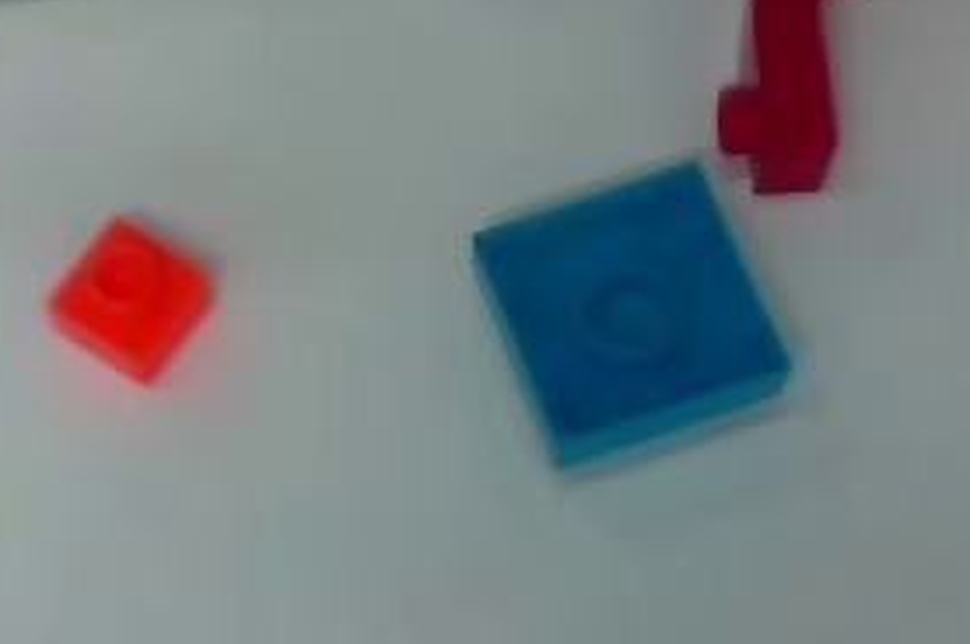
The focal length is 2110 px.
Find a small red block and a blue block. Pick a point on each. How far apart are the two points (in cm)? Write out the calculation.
Small red block: at (134, 295), depth ≈ 27.6 cm
Blue block: at (632, 313), depth ≈ 27.1 cm
Difference across the image ≈ 6.4 cm
Depth difference = 27.6 − 27.1 = 0.5 cm
Total distance = √(difference across the image² + depth difference²) = √(6.4² + 0.5²) = 6.4 cm
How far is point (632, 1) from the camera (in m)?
0.298
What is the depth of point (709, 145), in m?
0.290
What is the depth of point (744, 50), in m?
0.289
